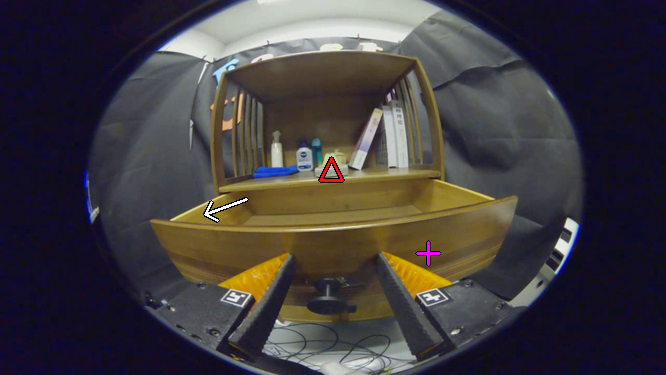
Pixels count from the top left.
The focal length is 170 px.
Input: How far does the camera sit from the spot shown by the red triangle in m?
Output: I'd estimate 0.354 meters.
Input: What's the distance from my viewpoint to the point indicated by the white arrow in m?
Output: The point indicated by the white arrow sits about 0.227 meters away.
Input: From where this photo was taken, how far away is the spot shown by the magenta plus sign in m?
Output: It's about 0.143 meters away.
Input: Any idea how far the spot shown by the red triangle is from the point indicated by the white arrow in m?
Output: I'd say 0.277 meters.
